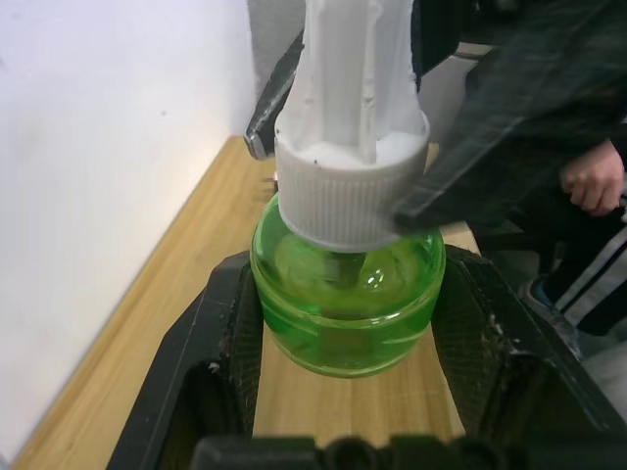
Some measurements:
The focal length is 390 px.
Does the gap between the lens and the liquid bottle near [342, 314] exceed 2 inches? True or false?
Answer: True.
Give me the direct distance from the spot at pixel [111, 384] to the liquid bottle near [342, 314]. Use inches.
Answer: 10.7 inches.
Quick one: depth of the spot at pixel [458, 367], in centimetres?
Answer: 7.4 centimetres.
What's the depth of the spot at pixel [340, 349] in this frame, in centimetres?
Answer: 7.5 centimetres.
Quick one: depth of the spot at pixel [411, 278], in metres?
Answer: 0.072 metres.
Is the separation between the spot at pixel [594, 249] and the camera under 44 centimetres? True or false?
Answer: False.
